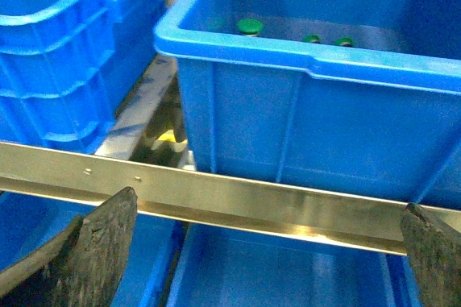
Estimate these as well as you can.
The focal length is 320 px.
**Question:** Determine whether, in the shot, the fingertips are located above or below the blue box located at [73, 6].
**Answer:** below

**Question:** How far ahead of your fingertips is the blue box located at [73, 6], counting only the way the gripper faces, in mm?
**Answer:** 226

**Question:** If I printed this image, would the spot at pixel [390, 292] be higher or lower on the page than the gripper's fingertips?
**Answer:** lower

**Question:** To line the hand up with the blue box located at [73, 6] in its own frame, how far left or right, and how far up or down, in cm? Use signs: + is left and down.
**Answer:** [15.5, -2.5]

